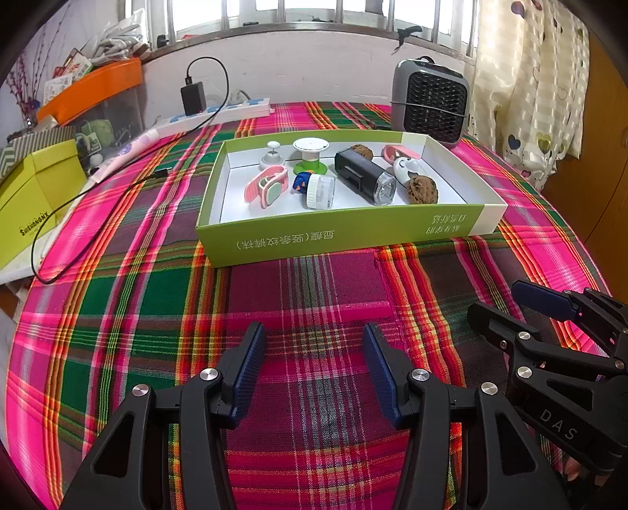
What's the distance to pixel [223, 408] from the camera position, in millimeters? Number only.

65

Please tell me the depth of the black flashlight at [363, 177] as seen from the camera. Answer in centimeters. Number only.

18.8

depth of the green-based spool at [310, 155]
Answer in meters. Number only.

0.205

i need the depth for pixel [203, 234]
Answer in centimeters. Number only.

12.7

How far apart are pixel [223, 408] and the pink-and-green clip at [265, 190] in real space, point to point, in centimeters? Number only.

15.7

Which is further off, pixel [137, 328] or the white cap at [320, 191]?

white cap at [320, 191]

